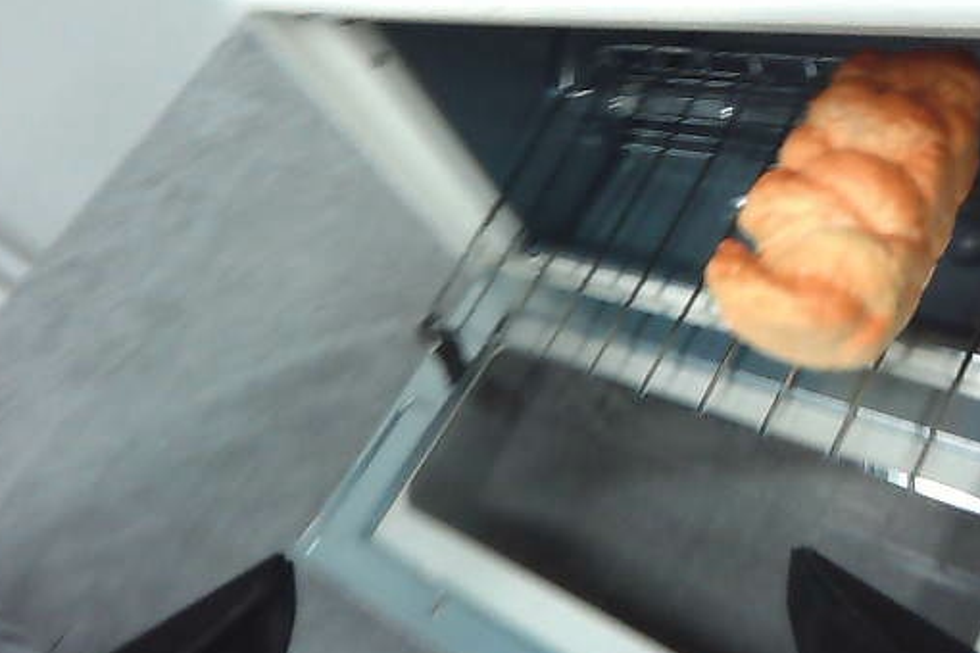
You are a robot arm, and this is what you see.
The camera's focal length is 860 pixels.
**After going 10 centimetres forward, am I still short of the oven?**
yes

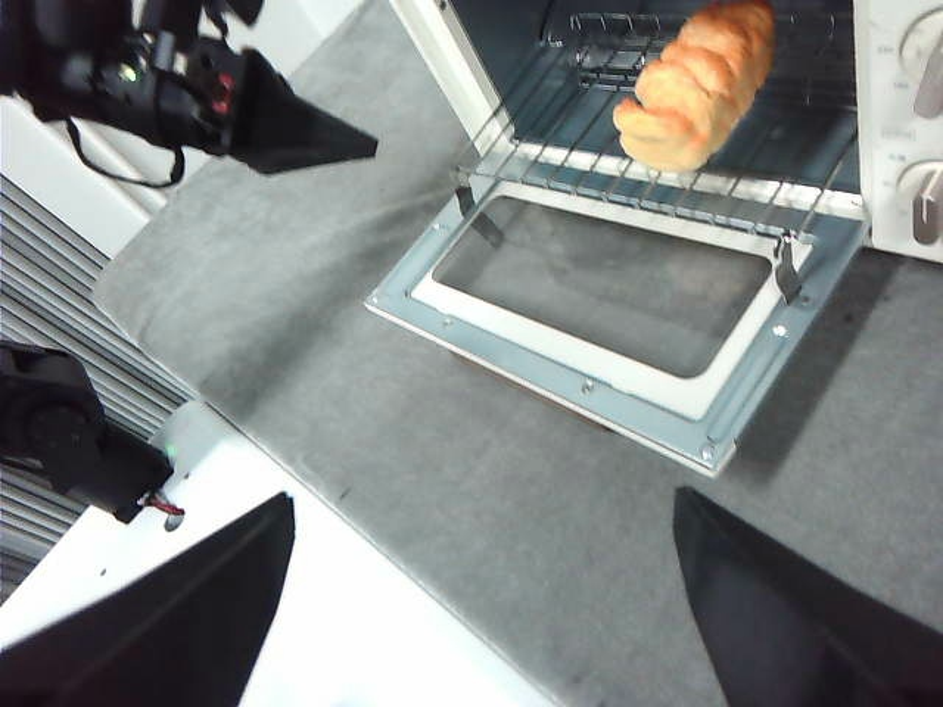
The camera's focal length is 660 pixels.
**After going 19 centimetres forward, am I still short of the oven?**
yes

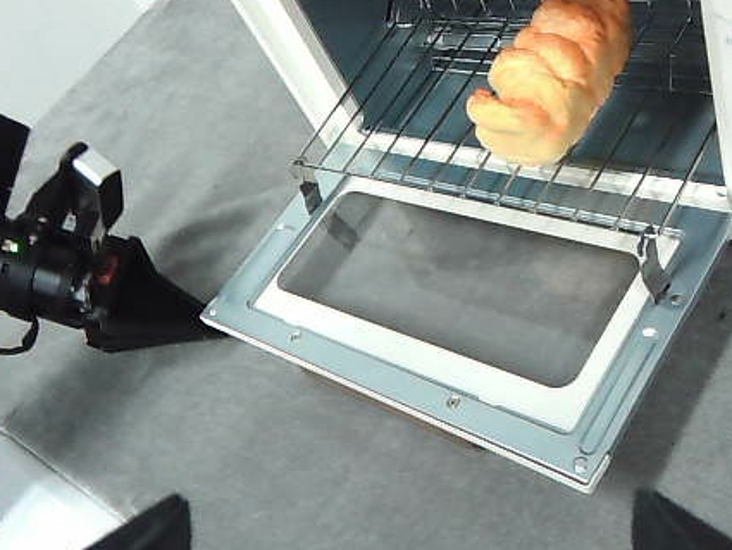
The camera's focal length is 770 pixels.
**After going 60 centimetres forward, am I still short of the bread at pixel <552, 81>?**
no

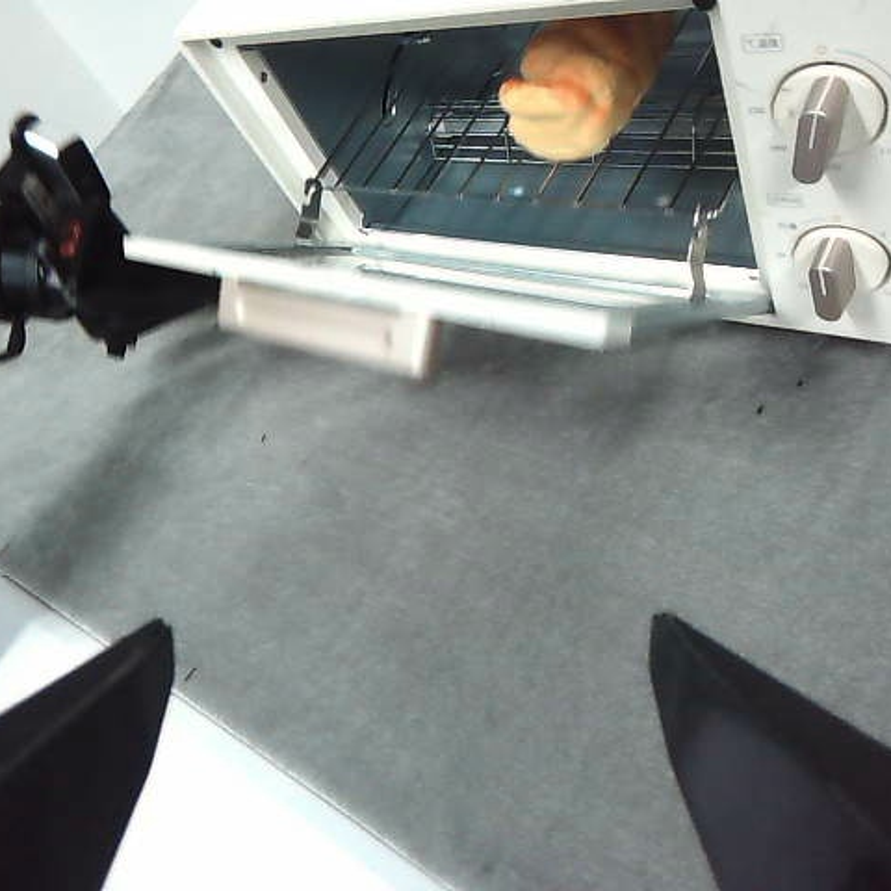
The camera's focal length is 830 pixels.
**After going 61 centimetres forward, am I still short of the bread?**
no

